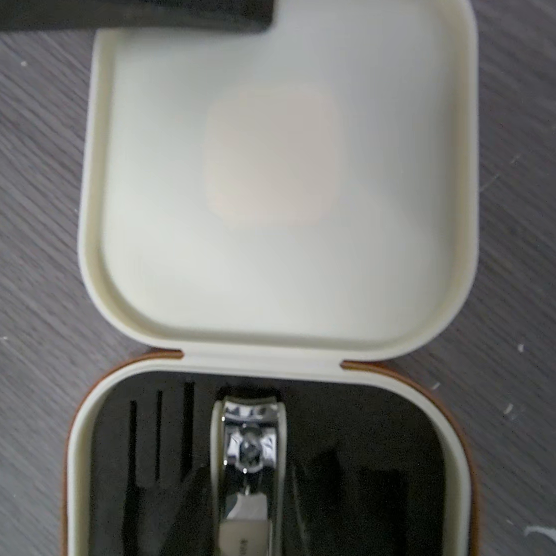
To get the tool pointing straight at the silver nail clipper at (x=247, y=443), which way do I go and by how much? Measure in cm. Roughly is fine.
0 left, 2 up
